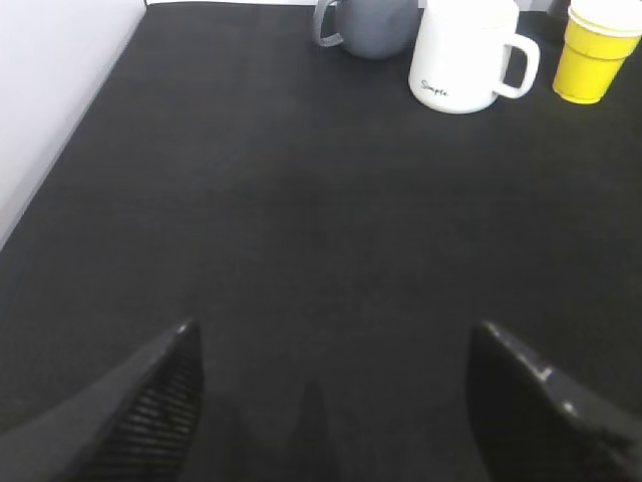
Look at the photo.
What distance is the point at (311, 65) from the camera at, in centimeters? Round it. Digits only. 52
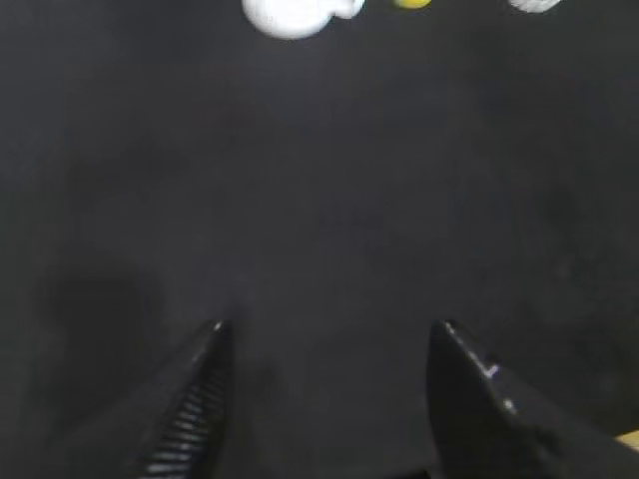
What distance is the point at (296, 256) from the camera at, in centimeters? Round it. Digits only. 36
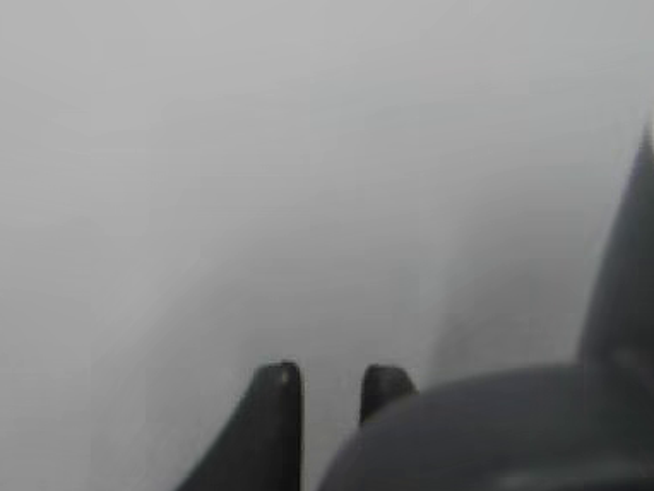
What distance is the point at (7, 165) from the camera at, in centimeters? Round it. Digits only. 20
